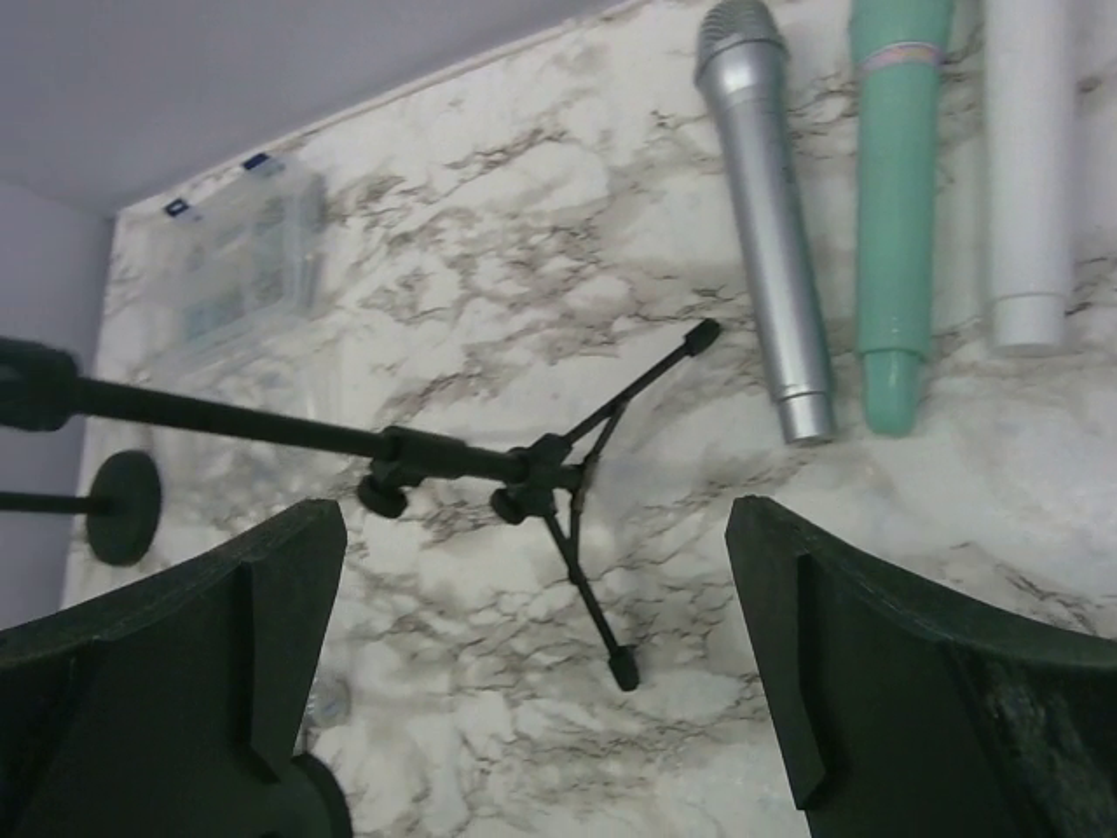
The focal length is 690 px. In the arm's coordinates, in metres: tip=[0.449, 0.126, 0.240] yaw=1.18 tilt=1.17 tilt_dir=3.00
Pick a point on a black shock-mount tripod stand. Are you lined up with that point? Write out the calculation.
Black shock-mount tripod stand: pixel (44, 391)
Where the gripper would land if it went straight down: (783, 548)
Gap right in the picture ≈ -0.104 m
Gap up in the picture ≈ 0.031 m
Picture right, in the arm's axes = (cos(yaw), sin(yaw)) = (cos(1.18), sin(1.18)) = (0.381, 0.925)
Picture up, in the arm's axes = (-sin(yaw), cos(yaw)) = (-0.925, 0.381)
Move = gap right × picture right + gap up × picture up = -0.104 × (0.381, 0.925) + 0.031 × (-0.925, 0.381) = (-0.068, -0.084) m
Goal = tip + move = (0.449, 0.126) + (-0.068, -0.084) = (0.381, 0.042) m
Distance to move = √((-0.068)² + (-0.084)²) = 0.108 m
Lined up (within 0.02 m)? 0.108 ≥ 0.02, so no
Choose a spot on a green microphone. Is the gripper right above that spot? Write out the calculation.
Green microphone: pixel (897, 35)
Where the gripper would land if it went straight down: (783, 548)
Gap right in the picture ≈ 0.082 m
Gap up in the picture ≈ 0.224 m
Picture right, in the arm's axes = (cos(yaw), sin(yaw)) = (cos(1.18), sin(1.18)) = (0.381, 0.925)
Picture up, in the arm's axes = (-sin(yaw), cos(yaw)) = (-0.925, 0.381)
Move = gap right × picture right + gap up × picture up = 0.082 × (0.381, 0.925) + 0.224 × (-0.925, 0.381) = (-0.176, 0.161) m
Goal = tip + move = (0.449, 0.126) + (-0.176, 0.161) = (0.273, 0.287) m
Distance to move = √((-0.176)² + 0.161²) = 0.239 m
Lined up (within 0.02 m)? 0.239 ≥ 0.02, so no
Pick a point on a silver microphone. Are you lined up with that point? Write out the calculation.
Silver microphone: pixel (742, 51)
Where the gripper would land if it went straight down: (783, 548)
Gap right in the picture ≈ 0.012 m (measured in the arm's xy plane; from this camera angle, the point appears left of the landing spot)
Gap up in the picture ≈ 0.246 m
Picture right, in the arm's axes = (cos(yaw), sin(yaw)) = (cos(1.18), sin(1.18)) = (0.381, 0.925)
Picture up, in the arm's axes = (-sin(yaw), cos(yaw)) = (-0.925, 0.381)
Move = gap right × picture right + gap up × picture up = 0.012 × (0.381, 0.925) + 0.246 × (-0.925, 0.381) = (-0.223, 0.105) m
Goal = tip + move = (0.449, 0.126) + (-0.223, 0.105) = (0.226, 0.231) m
Distance to move = √((-0.223)² + 0.105²) = 0.246 m
Lined up (within 0.02 m)? 0.246 ≥ 0.02, so no
